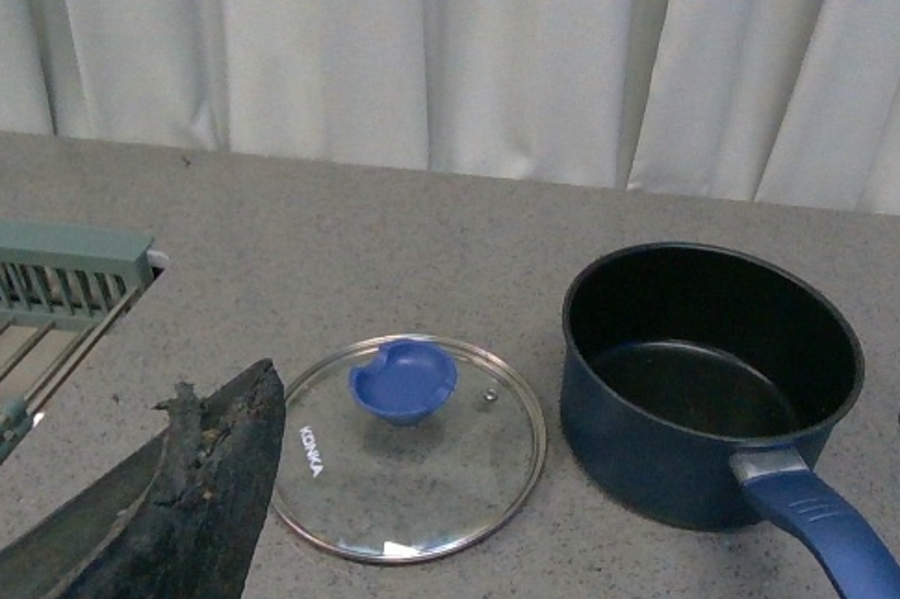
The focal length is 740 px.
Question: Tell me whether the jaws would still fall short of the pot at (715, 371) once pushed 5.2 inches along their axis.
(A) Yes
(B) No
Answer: (A) Yes

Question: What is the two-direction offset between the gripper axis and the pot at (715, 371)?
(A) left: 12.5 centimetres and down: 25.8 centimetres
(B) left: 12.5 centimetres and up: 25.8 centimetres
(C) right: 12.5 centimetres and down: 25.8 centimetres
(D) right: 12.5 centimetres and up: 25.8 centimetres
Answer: (C) right: 12.5 centimetres and down: 25.8 centimetres

